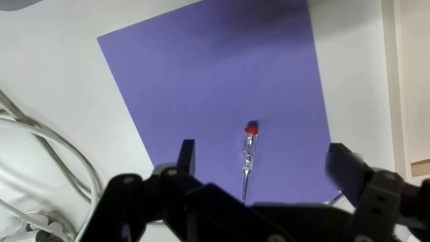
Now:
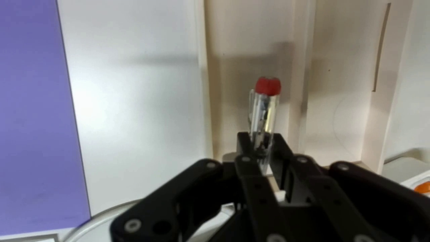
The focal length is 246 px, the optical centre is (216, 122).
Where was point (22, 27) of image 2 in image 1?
[303, 93]
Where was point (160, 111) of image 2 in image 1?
[380, 119]
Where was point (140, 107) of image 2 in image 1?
[367, 119]
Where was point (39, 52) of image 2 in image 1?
[312, 103]
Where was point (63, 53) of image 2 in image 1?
[324, 100]
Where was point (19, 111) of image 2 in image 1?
[302, 137]
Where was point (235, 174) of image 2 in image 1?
on the gripper
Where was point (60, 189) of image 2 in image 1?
[322, 176]
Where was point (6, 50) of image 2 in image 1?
[296, 107]
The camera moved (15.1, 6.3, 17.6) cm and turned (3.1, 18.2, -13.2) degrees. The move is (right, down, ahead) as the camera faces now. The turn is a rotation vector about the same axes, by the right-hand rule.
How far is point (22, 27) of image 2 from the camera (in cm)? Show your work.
Match in image 1: (303, 93)
Lens distortion: small
Corrected for the turn = (303, 93) rotated by (-3.1, -18.2, 13.2) degrees = (224, 118)
Disparity in x = 224 - 22 = 202 px
Pixels from centre = 224 - 216 = 8 px
Depth = (focal length * move right - pixels from centre * move ahead) / disparity = (246 * 15.1 - 8 * 17.6) / 202 = (3714.6 - 140.8) / 202 = 3573.8 / 202 = 17.7 cm
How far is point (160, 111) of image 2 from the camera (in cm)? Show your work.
Match in image 1: (380, 119)
Lens distortion: small
Corrected for the turn = (380, 119) rotated by (-3.1, -18.2, 13.2) degrees = (281, 156)
Disparity in x = 281 - 160 = 121 px
Pixels from centre = 281 - 216 = 65 px
Depth = (focal length * move right - pixels from centre * move ahead) / disparity = (246 * 15.1 - 65 * 17.6) / 121 = (3714.6 - 1144) / 121 = 2570.6 / 121 = 21.2 cm
